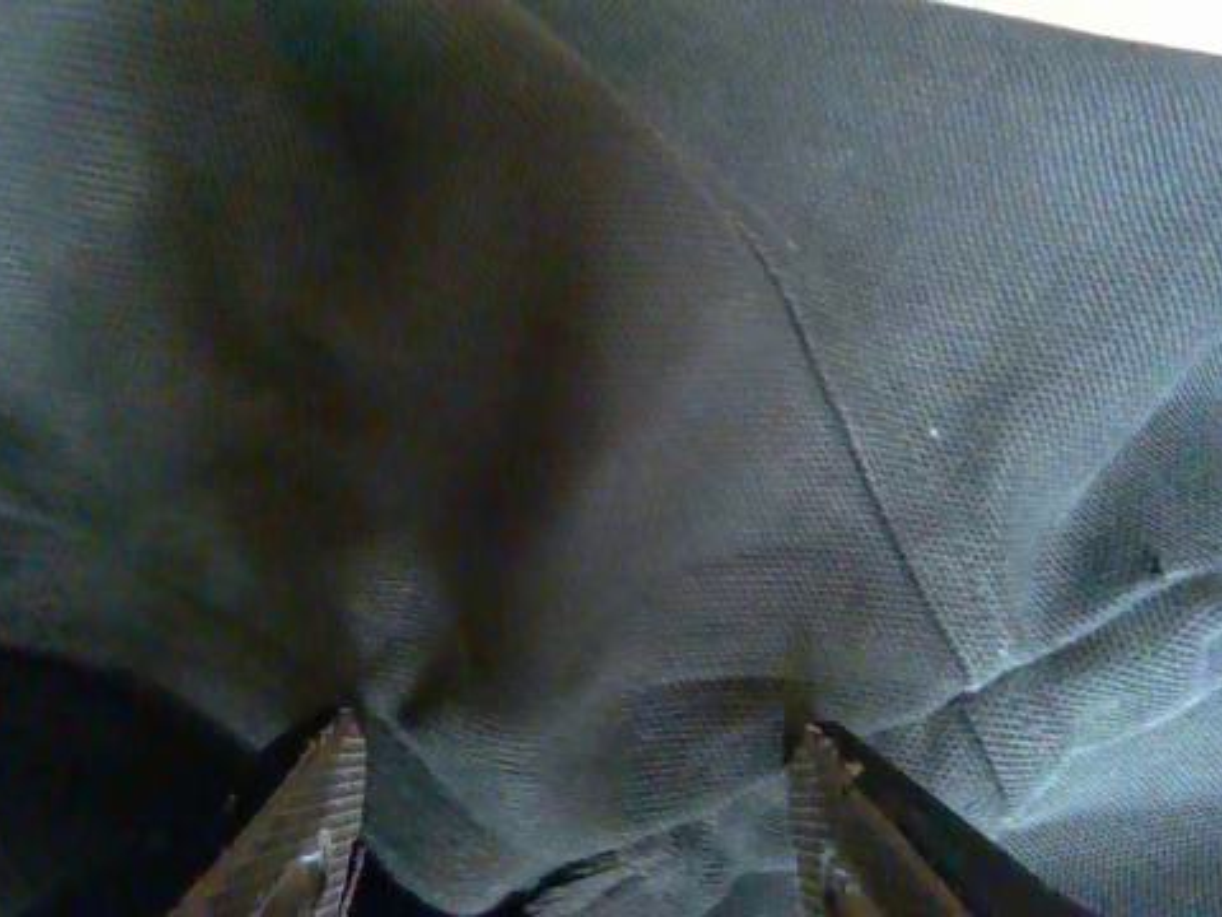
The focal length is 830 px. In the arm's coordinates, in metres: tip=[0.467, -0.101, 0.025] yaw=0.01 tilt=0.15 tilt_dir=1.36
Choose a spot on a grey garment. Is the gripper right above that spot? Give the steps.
Grey garment: pixel (701, 368)
Where the gripper would land: (574, 741)
Gap right in the picture ≈ 0.013 m
Gap up in the picture ≈ 0.044 m
Picture right, in the arm's axes = (cos(yaw), sin(yaw)) = (cos(0.01), sin(0.01)) = (1.000, 0.010)
Picture up, in the arm's axes = (-sin(yaw), cos(yaw)) = (-0.010, 1.000)
Move = gap right · picture right + gap up · picture up = 0.013 · (1.000, 0.010) + 0.044 · (-0.010, 1.000) = (0.013, 0.044) m
Goal = tip + move = (0.467, -0.101) + (0.013, 0.044) = (0.480, -0.057) m
Distance to move = √(0.013² + 0.044²) = 0.046 m
Lined up (within 0.02 m)? 0.046 ≥ 0.02, so no
